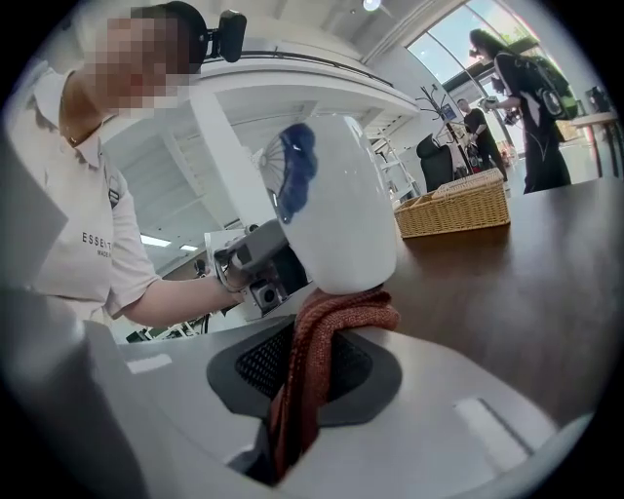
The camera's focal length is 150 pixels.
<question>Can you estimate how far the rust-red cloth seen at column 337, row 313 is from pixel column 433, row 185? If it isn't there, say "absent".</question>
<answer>161.4 cm</answer>
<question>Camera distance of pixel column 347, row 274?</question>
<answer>7.3 cm</answer>
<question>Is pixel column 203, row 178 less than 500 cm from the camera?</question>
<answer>yes</answer>
